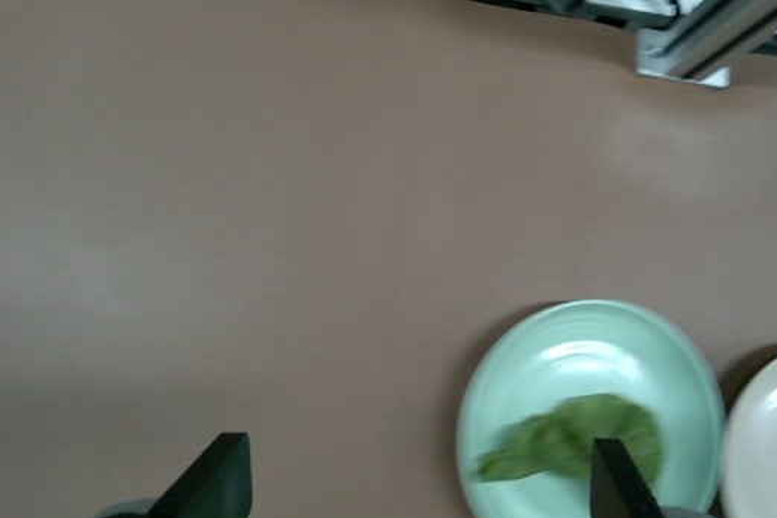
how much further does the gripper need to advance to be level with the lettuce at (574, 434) Approximately 24.9 centimetres.
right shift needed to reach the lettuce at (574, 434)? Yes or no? Yes.
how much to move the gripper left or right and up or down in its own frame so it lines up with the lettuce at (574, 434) Right 9.4 centimetres, then down 9.7 centimetres.
